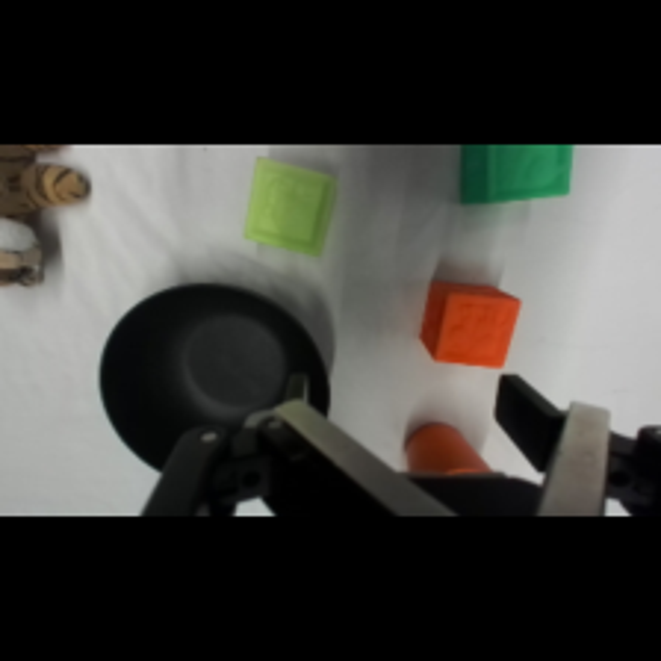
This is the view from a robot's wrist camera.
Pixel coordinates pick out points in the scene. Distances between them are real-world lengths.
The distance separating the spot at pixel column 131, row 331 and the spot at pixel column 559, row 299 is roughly 36 centimeters.
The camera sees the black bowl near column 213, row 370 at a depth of 33 centimeters.
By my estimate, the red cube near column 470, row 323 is 26 centimeters from the camera.
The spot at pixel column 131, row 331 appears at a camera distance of 27 centimeters.
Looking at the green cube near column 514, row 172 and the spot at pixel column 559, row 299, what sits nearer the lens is the green cube near column 514, row 172.
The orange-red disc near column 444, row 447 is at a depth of 30 centimeters.
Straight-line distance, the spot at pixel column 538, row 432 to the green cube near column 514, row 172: 19 centimeters.
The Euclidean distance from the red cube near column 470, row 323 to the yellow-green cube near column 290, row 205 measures 15 centimeters.
